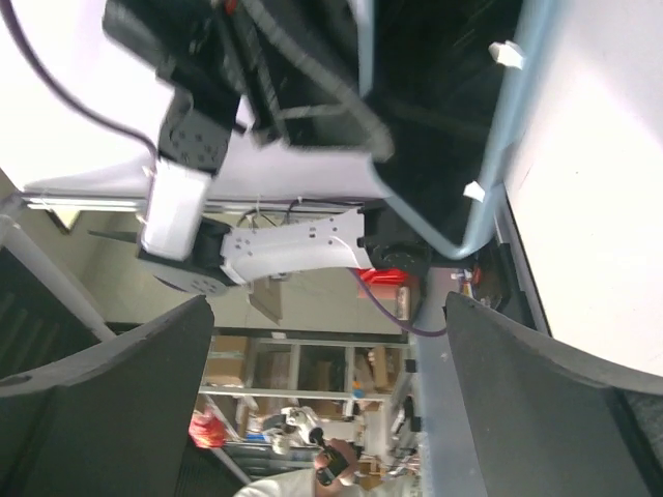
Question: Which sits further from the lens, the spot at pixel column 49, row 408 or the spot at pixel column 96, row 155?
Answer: The spot at pixel column 96, row 155

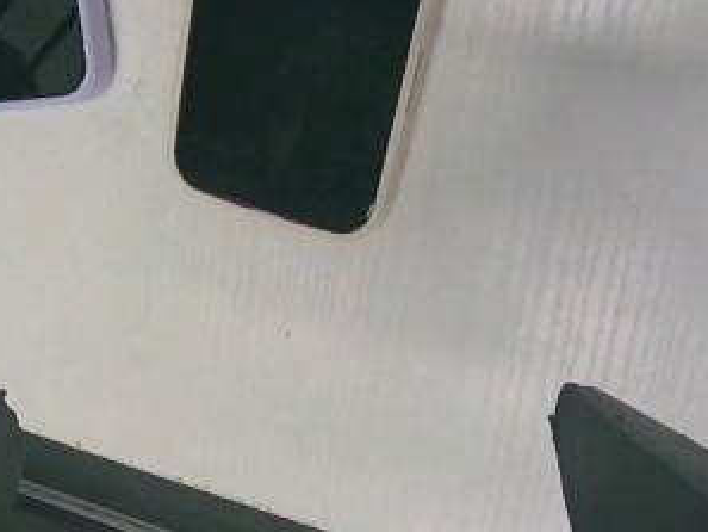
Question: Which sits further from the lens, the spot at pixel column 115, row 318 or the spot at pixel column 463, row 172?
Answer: The spot at pixel column 115, row 318

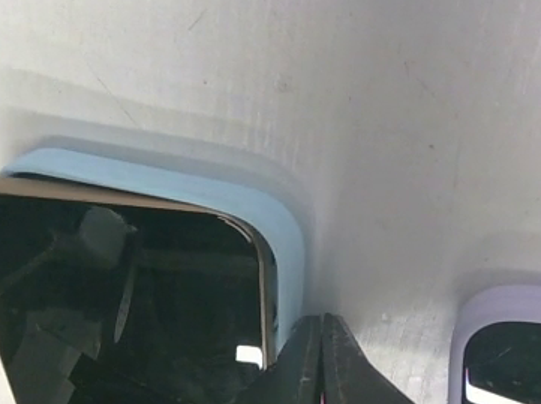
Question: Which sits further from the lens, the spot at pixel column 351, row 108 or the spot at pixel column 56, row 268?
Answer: The spot at pixel column 56, row 268

